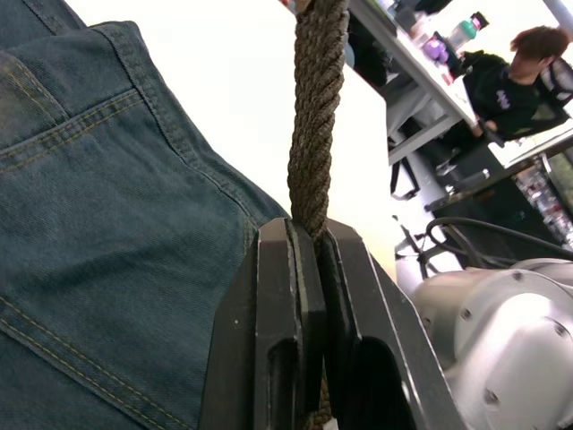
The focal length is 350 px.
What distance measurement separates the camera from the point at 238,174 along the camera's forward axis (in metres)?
0.300

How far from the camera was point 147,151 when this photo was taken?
254mm

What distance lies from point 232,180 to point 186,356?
0.142m

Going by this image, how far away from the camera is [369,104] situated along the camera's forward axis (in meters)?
0.608

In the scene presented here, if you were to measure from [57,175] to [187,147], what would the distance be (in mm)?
98

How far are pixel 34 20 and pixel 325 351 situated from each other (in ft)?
0.994

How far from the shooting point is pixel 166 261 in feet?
0.731

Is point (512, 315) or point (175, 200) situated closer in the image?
point (512, 315)

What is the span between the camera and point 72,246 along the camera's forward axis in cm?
19.0

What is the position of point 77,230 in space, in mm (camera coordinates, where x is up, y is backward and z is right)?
(-10, -196, -115)

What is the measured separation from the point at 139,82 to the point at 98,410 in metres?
0.214

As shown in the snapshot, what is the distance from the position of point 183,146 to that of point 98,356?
0.528ft

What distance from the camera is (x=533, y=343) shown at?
0.139m

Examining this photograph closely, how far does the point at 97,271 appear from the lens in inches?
7.57

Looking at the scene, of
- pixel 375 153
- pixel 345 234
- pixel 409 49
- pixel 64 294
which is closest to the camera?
pixel 345 234

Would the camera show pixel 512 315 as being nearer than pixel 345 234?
No

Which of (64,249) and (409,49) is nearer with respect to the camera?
(64,249)

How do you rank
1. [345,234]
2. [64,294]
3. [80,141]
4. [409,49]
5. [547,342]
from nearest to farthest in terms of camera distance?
1. [345,234]
2. [547,342]
3. [64,294]
4. [80,141]
5. [409,49]

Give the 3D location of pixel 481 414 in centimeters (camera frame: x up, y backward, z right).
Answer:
(-7.7, -13.3, 7.5)

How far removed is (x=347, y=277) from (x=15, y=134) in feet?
0.709

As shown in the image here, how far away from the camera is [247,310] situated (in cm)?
6.3

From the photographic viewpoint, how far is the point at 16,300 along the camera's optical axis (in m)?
0.164

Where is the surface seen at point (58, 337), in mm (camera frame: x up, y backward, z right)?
(-60, -169, -109)
